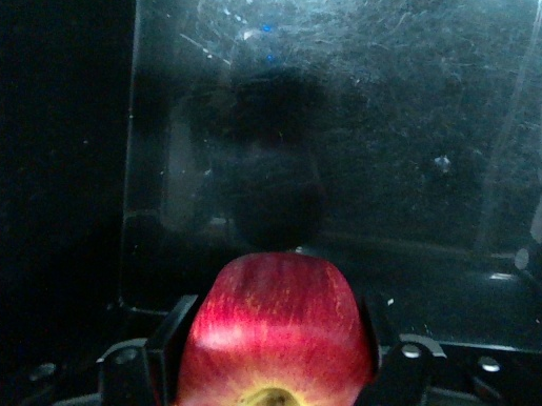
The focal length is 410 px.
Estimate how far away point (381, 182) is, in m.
0.207
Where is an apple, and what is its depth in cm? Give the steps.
Pixel: (279, 338)
Endpoints: (191, 329), (365, 329)
Span in the image = 365 - 191 = 174 px
Physical span ≈ 5.4 cm
Depth = focal length × physical span / span in the image = 410 × 5.4 / 174 = 12.7 cm
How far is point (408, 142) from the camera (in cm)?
20.1
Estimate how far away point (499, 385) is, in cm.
9.6
